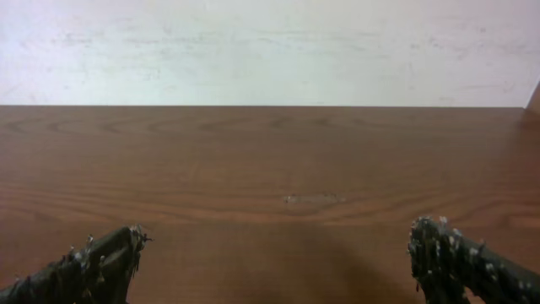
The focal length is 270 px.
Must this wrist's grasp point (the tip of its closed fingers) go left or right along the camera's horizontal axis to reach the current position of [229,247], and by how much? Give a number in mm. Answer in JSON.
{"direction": "left", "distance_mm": 41}

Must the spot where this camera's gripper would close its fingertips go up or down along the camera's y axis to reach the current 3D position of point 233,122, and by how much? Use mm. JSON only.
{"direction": "up", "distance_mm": 90}

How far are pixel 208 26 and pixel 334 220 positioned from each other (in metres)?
0.43

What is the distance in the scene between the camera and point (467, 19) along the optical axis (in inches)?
20.51

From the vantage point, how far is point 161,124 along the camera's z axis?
1.772 ft

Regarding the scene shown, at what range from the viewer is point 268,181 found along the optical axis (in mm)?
387

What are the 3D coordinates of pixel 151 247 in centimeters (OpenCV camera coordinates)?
(-12.5, 10.5, 29.4)

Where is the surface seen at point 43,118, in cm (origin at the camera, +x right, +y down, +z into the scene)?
(-46.7, -6.6, 56.5)

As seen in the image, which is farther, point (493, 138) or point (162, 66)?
point (162, 66)

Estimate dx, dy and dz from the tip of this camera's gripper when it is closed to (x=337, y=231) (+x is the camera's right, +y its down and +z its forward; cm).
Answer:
(8.0, 5.8, 21.6)

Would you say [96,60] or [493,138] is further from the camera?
[96,60]

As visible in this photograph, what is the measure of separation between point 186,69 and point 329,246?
0.46 m

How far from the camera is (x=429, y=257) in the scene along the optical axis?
0.273 ft

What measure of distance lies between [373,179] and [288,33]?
1.079 ft

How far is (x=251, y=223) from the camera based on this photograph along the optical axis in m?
0.32

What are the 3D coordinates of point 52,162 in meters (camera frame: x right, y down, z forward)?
(-0.341, 0.019, 0.430)

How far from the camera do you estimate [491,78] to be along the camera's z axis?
1.891 feet

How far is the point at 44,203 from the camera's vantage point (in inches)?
13.77

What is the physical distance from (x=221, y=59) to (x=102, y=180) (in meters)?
0.32

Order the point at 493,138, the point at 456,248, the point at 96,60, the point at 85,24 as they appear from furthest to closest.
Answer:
the point at 96,60 → the point at 85,24 → the point at 493,138 → the point at 456,248

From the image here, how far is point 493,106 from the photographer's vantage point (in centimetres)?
60.6

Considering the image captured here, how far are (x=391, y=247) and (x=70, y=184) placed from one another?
425mm

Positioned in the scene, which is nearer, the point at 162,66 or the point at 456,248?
the point at 456,248

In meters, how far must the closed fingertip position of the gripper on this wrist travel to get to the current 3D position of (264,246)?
0.21

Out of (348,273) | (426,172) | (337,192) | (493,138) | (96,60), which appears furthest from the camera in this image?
(96,60)

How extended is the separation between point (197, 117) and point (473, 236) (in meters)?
0.49

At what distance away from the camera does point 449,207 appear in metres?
0.34
